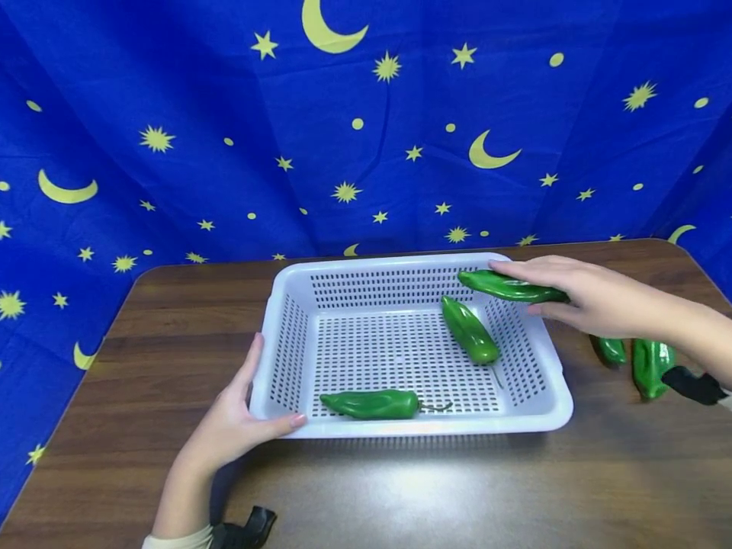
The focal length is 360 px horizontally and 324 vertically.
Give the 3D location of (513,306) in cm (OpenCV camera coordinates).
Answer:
(19.8, 4.7, 48.7)

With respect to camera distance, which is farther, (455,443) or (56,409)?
(56,409)

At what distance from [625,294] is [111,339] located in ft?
2.357

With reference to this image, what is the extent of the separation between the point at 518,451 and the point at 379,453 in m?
0.169

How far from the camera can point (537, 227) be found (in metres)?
0.629

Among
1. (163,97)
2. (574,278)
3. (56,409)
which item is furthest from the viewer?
(56,409)

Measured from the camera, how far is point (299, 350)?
524 millimetres

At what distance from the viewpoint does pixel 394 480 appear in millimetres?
430

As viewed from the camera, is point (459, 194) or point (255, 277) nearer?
point (459, 194)

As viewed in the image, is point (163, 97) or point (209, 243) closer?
point (163, 97)

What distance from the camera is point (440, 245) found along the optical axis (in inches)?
26.73

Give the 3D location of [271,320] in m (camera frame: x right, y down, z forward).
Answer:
(-0.126, 0.068, 0.478)

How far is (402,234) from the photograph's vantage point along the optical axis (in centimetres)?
64.7

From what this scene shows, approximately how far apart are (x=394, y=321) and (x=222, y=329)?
285 mm

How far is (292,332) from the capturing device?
516mm

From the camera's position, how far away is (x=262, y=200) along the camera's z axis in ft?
1.858

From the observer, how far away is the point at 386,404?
1.469ft

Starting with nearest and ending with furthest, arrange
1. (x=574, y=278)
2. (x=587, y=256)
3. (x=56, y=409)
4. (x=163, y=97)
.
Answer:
(x=574, y=278)
(x=163, y=97)
(x=56, y=409)
(x=587, y=256)

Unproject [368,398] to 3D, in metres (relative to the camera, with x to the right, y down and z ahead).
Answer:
(0.003, 0.178, 0.463)

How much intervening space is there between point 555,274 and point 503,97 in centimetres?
26.2

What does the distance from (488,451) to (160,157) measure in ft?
1.989

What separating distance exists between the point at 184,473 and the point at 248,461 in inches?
4.72

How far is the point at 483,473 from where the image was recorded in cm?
43.0
